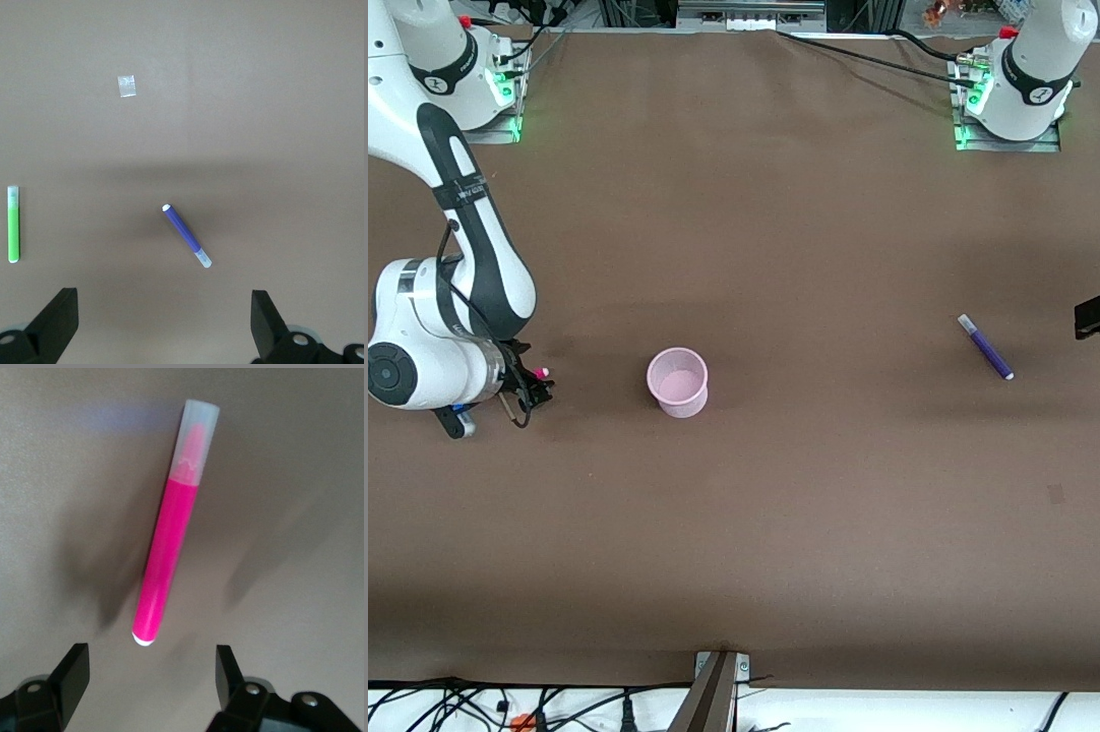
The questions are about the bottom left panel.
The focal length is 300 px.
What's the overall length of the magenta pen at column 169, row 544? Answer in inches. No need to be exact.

5 in

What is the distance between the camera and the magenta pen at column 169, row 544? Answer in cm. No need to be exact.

15 cm

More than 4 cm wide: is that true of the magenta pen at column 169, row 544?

No

